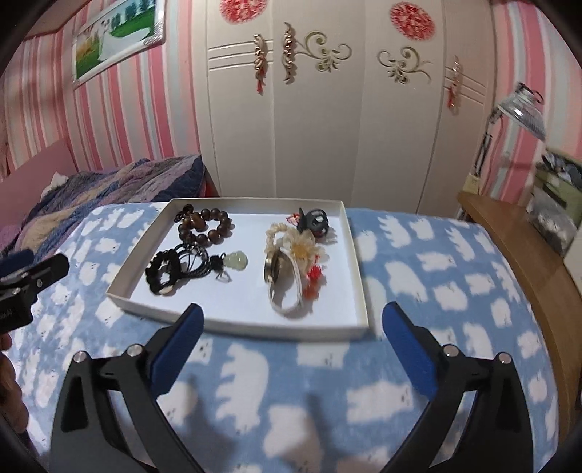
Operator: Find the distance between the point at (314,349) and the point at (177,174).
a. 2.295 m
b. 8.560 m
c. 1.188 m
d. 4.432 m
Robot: c
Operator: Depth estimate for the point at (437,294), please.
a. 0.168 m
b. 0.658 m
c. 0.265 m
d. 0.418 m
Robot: c
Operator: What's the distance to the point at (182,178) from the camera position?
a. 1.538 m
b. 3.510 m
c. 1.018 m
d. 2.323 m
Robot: c
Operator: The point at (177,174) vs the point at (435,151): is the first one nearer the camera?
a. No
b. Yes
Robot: a
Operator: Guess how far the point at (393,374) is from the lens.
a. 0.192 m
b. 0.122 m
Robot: a
